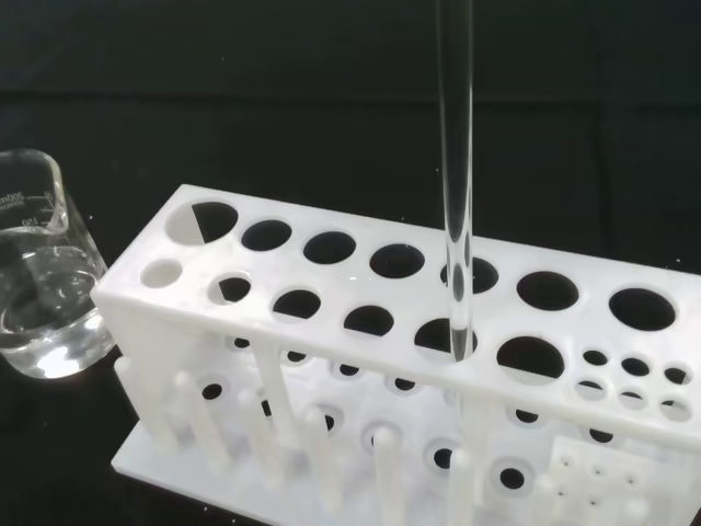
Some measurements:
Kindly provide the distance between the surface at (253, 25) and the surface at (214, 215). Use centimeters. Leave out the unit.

36.9

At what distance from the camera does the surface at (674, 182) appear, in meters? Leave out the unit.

0.412

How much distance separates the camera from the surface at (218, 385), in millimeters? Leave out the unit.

332

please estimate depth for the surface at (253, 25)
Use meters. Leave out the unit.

0.619

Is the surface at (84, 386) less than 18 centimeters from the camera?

No

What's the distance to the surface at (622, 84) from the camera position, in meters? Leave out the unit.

0.492

